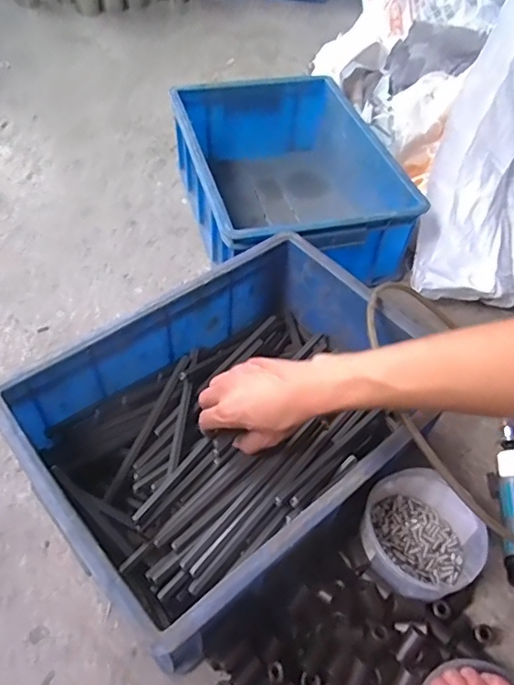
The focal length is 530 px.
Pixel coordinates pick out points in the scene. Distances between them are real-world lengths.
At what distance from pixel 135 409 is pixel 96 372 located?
64mm

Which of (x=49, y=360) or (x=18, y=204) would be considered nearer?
(x=49, y=360)

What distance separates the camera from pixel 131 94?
47.97 inches

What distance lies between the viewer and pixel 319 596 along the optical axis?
0.50 m

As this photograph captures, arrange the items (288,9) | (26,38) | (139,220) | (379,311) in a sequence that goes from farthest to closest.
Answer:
1. (288,9)
2. (26,38)
3. (139,220)
4. (379,311)

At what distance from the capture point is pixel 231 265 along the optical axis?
2.100 feet

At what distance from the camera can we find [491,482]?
62.6 cm

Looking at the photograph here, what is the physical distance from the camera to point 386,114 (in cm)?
87.6

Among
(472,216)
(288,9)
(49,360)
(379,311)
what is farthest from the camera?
(288,9)

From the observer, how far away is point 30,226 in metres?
0.89

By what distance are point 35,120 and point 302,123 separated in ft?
1.80

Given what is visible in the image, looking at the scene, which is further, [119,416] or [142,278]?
[142,278]

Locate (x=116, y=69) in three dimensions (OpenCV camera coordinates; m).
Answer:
(-0.339, -0.659, 1.286)

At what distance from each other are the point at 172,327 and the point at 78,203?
0.44m

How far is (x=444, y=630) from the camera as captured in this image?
0.50 meters

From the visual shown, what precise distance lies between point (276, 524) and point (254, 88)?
75.8 cm

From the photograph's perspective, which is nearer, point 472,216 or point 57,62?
point 472,216

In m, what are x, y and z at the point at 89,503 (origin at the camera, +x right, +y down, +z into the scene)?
(-0.166, 0.159, 0.535)

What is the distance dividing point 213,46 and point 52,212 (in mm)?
829

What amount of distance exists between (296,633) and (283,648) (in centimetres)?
1.7

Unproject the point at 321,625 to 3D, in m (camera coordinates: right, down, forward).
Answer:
(0.059, 0.256, 0.482)

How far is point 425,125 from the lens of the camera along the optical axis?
33.22 inches

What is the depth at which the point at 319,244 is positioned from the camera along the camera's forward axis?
70.6cm
